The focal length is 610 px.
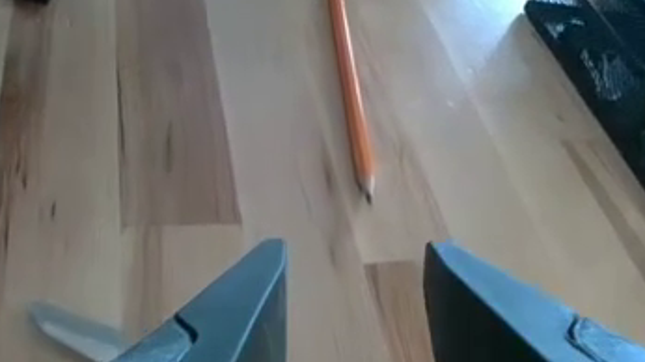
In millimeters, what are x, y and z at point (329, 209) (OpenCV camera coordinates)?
(3, 11, 243)

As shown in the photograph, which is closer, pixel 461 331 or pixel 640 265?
pixel 461 331

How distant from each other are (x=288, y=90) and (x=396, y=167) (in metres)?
0.061

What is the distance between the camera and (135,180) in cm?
22.4

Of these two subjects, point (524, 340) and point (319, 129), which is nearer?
point (524, 340)

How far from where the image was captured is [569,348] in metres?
0.068

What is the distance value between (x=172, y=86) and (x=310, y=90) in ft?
0.212

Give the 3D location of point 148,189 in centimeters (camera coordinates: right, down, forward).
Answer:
(-6.4, 0.3, 22.3)

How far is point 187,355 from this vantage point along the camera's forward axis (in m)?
0.064

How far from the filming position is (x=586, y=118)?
0.340 metres

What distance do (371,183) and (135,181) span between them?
0.316 feet

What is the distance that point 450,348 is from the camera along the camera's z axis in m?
0.094

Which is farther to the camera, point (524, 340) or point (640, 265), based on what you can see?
point (640, 265)

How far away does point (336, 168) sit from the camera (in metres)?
0.258

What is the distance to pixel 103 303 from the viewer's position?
0.190m

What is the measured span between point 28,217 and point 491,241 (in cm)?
18.0

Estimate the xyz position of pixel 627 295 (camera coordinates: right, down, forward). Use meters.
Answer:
(0.130, 0.049, 0.262)

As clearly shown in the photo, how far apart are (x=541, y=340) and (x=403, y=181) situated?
0.197 m

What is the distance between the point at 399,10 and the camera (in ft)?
1.163

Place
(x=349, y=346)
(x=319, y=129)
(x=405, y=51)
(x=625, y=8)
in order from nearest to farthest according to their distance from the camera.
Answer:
1. (x=349, y=346)
2. (x=319, y=129)
3. (x=405, y=51)
4. (x=625, y=8)

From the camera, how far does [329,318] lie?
21.2 cm

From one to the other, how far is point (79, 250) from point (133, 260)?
0.018m

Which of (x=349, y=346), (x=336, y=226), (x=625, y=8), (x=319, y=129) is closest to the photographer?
(x=349, y=346)
